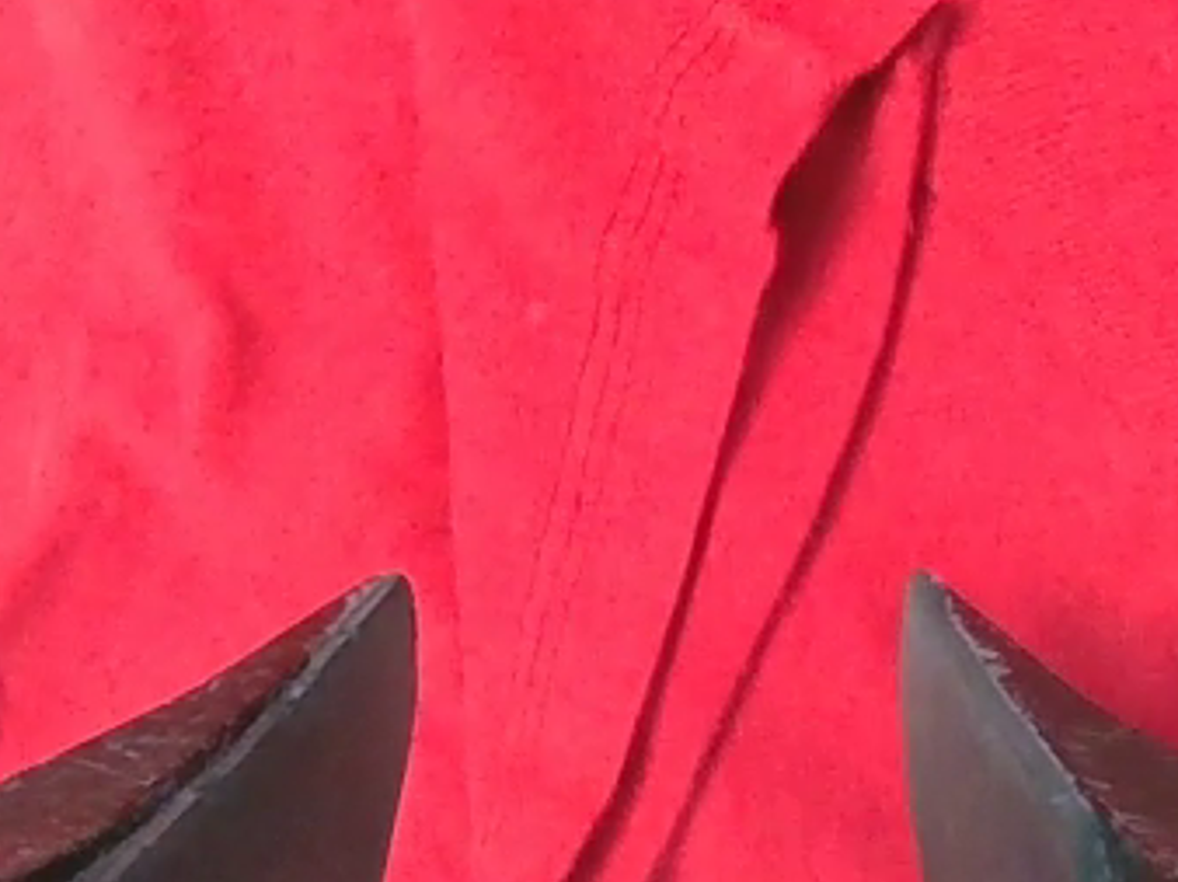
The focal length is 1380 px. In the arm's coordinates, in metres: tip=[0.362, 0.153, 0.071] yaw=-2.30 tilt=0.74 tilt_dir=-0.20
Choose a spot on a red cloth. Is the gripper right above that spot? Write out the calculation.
Red cloth: at (653, 134)
Spot straight below the gripper: (814, 496)
Offset right in the picture ≈ -0.023 m
Offset up in the picture ≈ 0.049 m
Picture right, in the arm's axes = (cos(yaw), sin(yaw)) = (cos(-2.30), sin(-2.30)) = (-0.666, -0.746)
Picture up, in the arm's axes = (-sin(yaw), cos(yaw)) = (0.746, -0.666)
Move = offset right · picture right + offset up · picture up = -0.023 · (-0.666, -0.746) + 0.049 · (0.746, -0.666) = (0.052, -0.015) m
New position = tip + move = (0.362, 0.153) + (0.052, -0.015) = (0.414, 0.138) m
Distance to move = √(0.052² + (-0.015)²) = 0.054 m
Lined up (within 0.02 m)? 0.054 ≥ 0.02, so no
